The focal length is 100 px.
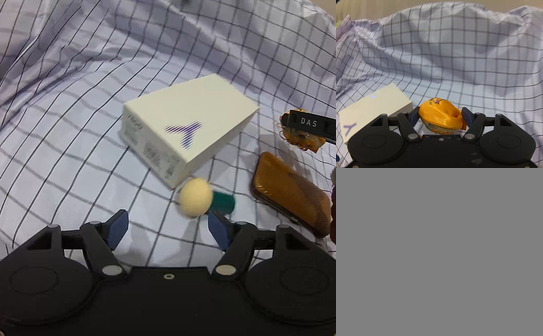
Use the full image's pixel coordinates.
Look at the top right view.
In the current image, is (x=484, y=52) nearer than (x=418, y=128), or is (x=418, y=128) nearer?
(x=418, y=128)

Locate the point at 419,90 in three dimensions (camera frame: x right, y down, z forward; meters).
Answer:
(-0.067, 0.016, 0.283)

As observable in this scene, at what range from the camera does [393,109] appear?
0.158m

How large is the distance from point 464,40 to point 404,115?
0.238 metres

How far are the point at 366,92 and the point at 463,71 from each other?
1.076 ft

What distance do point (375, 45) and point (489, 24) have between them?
1.242 ft

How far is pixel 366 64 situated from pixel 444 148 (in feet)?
1.452

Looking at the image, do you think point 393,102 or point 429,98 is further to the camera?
point 429,98

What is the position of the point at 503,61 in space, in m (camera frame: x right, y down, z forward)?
(0.173, -0.068, 0.228)

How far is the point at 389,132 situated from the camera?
54 millimetres

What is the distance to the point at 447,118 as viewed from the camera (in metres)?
0.108

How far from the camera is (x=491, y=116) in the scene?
21.0 centimetres

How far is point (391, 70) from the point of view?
0.320 meters

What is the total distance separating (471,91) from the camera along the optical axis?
276mm

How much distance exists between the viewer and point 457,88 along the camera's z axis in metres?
0.289

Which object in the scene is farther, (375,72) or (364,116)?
(375,72)

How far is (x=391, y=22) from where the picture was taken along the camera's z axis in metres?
0.241
